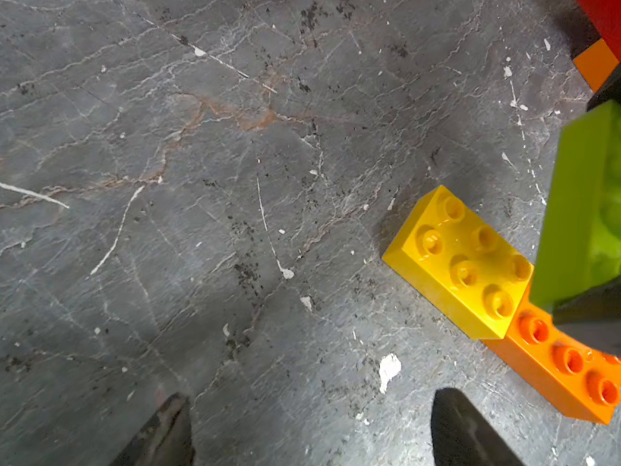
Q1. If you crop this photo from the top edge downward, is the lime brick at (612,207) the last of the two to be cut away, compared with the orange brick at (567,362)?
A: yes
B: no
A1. B: no

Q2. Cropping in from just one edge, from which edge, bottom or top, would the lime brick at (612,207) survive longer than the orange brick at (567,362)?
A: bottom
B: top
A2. A: bottom

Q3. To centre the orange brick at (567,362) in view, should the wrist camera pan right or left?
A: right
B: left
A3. A: right

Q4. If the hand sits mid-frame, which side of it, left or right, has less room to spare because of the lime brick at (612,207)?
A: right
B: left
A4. A: right

